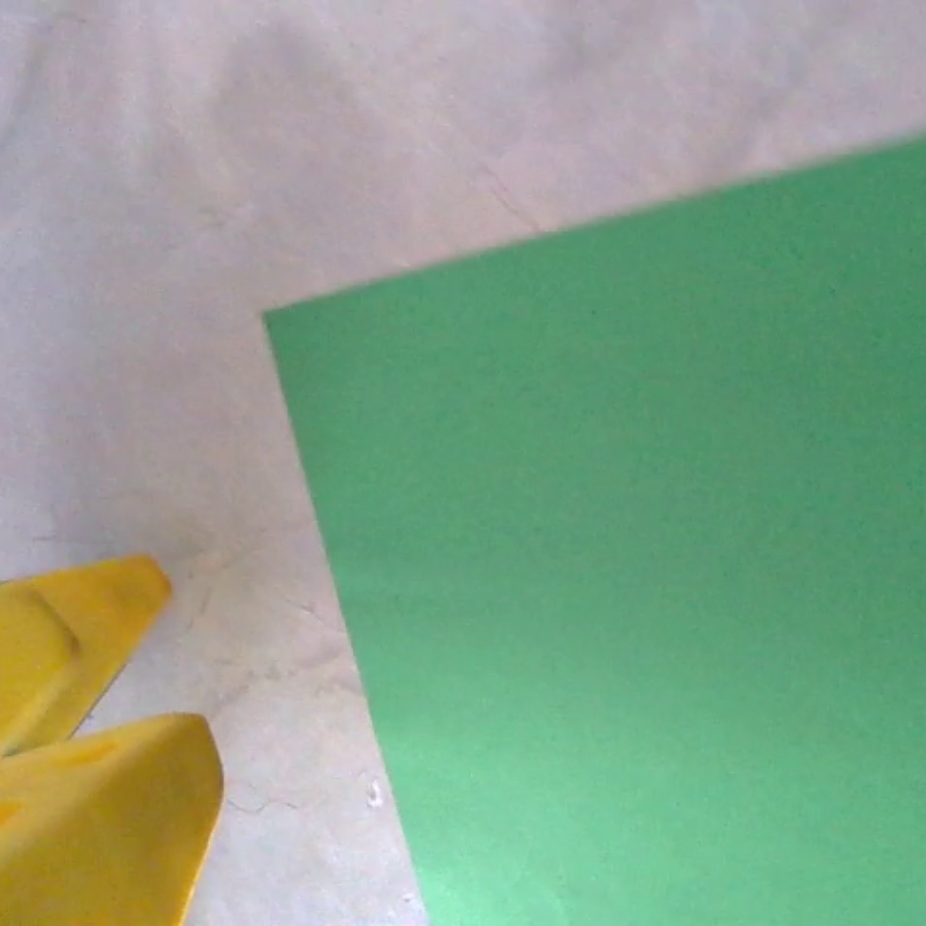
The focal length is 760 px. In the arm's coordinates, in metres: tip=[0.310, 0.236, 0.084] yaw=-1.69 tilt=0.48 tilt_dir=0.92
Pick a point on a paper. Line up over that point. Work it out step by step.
Paper: pixel (714, 492)
Spot straight below the gripper: (734, 560)
Error right in the picture ~ -0.004 m
Error up in the picture ~ 0.015 m
Picture right, in the arm's axes = (cos(yaw), sin(yaw)) = (cos(-1.69), sin(-1.69)) = (-0.119, -0.993)
Picture up, in the arm's axes = (-sin(yaw), cos(yaw)) = (0.993, -0.119)
Move = error right * picture right + error up * picture up = -0.004 * (-0.119, -0.993) + 0.015 * (0.993, -0.119) = (0.015, 0.002) m
Goal = tip + move = (0.310, 0.236) + (0.015, 0.002) = (0.325, 0.238) m
Length of the move = sqrt(0.015**2 + 0.002**2) = 0.015 m
Lined up before moving (within 0.02 m)? 0.015 < 0.02, so yes
